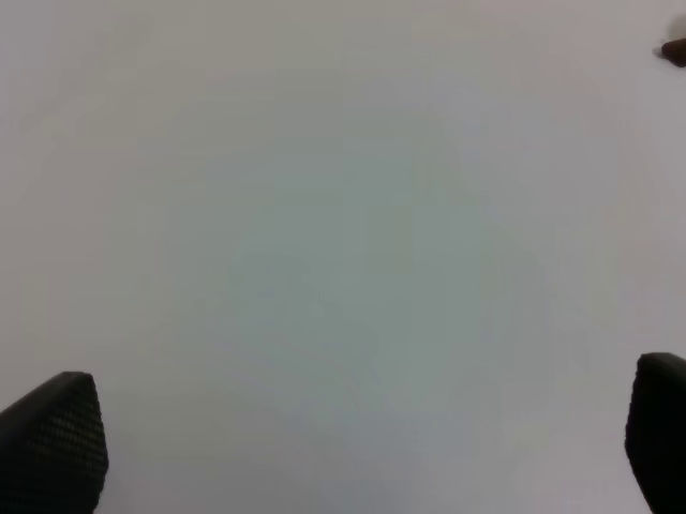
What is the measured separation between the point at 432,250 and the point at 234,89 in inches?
7.75

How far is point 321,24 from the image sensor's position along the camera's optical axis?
1.781ft

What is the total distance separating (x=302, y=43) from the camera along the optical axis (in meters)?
0.53

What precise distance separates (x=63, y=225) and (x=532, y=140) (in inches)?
13.18

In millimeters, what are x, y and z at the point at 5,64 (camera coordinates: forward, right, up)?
(489, -252, 144)

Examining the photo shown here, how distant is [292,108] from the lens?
49.1 centimetres

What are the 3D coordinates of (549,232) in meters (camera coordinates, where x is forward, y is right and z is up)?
(0.450, 0.139, 0.018)

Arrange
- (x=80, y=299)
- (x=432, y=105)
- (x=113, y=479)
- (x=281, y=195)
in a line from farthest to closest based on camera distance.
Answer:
(x=432, y=105) > (x=281, y=195) > (x=80, y=299) > (x=113, y=479)

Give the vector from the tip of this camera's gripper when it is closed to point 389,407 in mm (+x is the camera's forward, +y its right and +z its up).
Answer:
(256, 21, -58)

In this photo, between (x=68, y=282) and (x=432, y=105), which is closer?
(x=68, y=282)

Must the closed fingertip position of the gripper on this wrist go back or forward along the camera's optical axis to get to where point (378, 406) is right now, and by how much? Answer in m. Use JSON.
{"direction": "forward", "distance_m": 0.256}

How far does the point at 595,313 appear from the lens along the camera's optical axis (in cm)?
42.0

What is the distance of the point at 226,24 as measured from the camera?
0.53m

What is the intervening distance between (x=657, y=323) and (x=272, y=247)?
25.0 centimetres

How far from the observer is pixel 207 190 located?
1.459 feet

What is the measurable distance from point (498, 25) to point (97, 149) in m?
0.34

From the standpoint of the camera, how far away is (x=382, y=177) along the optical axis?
1.521ft

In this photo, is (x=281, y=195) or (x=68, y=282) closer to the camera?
(x=68, y=282)

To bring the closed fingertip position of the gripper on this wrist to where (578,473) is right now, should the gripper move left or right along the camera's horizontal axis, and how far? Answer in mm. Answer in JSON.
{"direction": "right", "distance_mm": 125}

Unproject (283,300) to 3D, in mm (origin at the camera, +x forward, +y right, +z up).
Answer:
(406, -39, -26)

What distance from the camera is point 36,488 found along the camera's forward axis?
98mm

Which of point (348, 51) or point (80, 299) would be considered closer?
point (80, 299)

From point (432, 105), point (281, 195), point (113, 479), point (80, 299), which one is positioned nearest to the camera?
point (113, 479)

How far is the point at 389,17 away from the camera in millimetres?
555

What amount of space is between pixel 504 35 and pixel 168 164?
0.30 m

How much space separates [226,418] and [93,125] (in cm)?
23.6

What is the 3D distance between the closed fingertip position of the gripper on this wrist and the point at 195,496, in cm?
25.5
